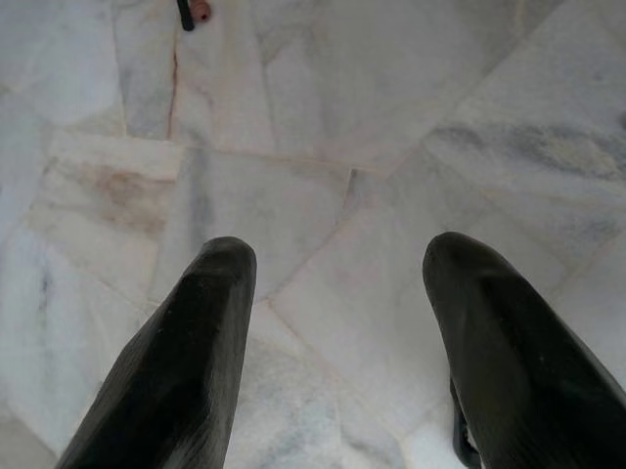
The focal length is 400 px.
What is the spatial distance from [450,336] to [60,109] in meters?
1.054

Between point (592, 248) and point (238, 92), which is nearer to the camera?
point (592, 248)

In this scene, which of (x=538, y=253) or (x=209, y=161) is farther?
(x=209, y=161)

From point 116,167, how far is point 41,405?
1.658 feet

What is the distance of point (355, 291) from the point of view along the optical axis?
0.673 meters

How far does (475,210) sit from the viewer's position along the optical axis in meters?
0.649

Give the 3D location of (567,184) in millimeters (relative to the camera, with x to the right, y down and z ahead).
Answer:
(401, -86, 627)

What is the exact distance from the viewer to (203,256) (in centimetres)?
8.6

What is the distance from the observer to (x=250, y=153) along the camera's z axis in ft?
2.482

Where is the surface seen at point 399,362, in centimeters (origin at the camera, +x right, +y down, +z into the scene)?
(13.6, 19.9, 64.1)

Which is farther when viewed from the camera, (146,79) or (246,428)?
(146,79)

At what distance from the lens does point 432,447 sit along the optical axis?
61.2cm

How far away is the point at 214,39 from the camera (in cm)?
81.5

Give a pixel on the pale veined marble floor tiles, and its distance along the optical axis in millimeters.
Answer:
[323,127], 728 millimeters

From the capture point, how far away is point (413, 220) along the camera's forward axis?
2.192ft

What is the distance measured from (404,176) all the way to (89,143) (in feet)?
2.218

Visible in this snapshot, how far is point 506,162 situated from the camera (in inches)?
25.61

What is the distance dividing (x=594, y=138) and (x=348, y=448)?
0.633 metres
